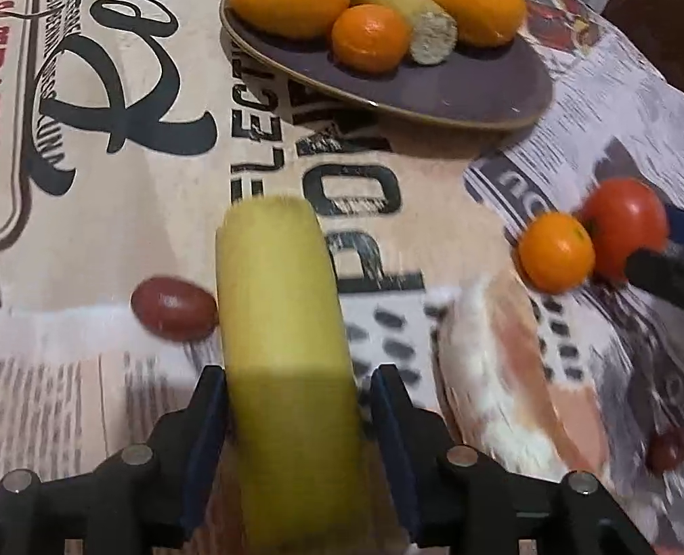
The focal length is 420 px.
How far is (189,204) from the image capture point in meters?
0.148

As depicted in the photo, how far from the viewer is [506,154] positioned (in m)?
0.189

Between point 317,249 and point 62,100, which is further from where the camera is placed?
point 62,100

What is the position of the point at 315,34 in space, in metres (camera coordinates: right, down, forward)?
(-0.011, -0.121, 0.183)

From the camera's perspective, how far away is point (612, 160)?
0.218 m

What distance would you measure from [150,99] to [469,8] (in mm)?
179

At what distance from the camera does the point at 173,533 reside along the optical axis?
0.060 m

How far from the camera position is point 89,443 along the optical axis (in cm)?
10.6

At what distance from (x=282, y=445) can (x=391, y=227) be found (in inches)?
3.70

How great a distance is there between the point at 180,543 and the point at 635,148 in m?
0.320

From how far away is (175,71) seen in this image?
0.549 feet

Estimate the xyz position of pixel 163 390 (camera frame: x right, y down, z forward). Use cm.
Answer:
(-5.6, 3.6, 12.0)

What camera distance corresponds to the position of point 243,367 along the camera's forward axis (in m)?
0.106

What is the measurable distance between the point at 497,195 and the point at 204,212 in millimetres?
126

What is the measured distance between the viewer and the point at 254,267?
11.7 centimetres

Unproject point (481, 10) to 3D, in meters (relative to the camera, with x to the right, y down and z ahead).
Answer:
(0.083, -0.151, 0.193)

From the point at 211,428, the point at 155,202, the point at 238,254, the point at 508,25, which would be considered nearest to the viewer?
the point at 211,428

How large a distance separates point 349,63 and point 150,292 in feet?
0.446

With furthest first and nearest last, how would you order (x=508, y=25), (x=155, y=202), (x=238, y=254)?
(x=508, y=25), (x=155, y=202), (x=238, y=254)

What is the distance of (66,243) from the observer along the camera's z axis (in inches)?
5.25

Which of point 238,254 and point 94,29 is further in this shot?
point 94,29

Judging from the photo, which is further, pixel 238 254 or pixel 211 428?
pixel 238 254

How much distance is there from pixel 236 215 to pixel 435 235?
0.079 m
